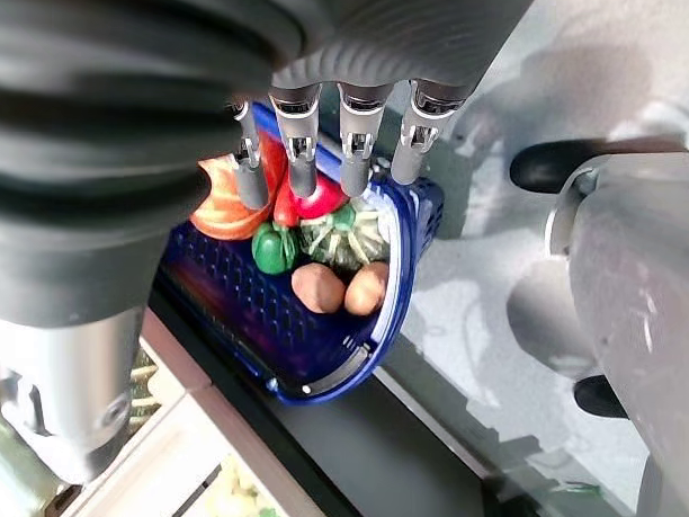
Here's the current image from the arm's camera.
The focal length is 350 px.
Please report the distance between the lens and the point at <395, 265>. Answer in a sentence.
Along the camera's viewing axis, the point at <395, 265> is 0.339m out.

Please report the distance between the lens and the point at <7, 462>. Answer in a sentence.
Along the camera's viewing axis, the point at <7, 462> is 0.411m out.

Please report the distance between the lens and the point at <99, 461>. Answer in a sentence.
Along the camera's viewing axis, the point at <99, 461> is 0.067m out.

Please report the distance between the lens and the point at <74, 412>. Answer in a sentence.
Along the camera's viewing axis, the point at <74, 412> is 0.056m out.

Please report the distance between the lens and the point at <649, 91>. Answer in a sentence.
Along the camera's viewing axis, the point at <649, 91> is 0.523m out.

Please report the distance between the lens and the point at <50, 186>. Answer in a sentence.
Along the camera's viewing axis, the point at <50, 186> is 0.043m out.

